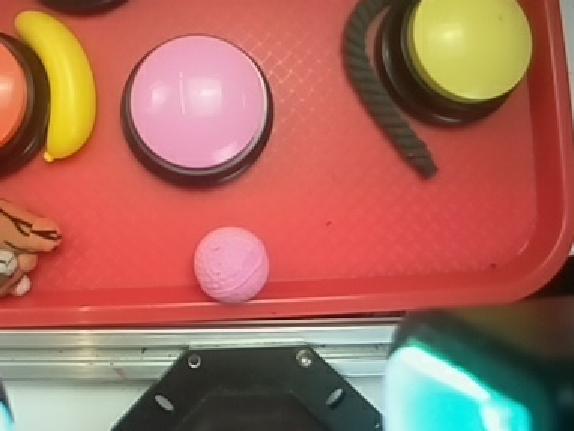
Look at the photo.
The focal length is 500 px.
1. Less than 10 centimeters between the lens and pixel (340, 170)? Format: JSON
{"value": false}
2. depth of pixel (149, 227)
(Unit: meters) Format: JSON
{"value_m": 0.280}
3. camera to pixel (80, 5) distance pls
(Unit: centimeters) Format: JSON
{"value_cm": 26.9}
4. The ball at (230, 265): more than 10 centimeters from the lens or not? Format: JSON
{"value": true}
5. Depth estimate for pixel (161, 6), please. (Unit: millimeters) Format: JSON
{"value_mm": 284}
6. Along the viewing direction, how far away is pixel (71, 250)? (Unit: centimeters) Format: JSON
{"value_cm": 27.1}
